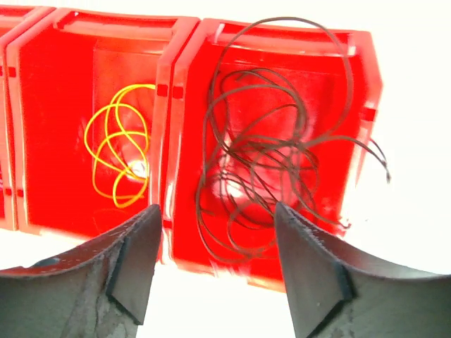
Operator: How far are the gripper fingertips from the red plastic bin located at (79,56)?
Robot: Distance from the fingertips to the red plastic bin located at (79,56): 191 millimetres.
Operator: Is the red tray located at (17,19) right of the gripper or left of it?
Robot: In the photo, the red tray located at (17,19) is found to the left of the gripper.
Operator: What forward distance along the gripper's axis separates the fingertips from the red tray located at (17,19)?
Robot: Ignoring sideways offset, the red tray located at (17,19) is ahead of the fingertips along the approach axis by 150 millimetres.
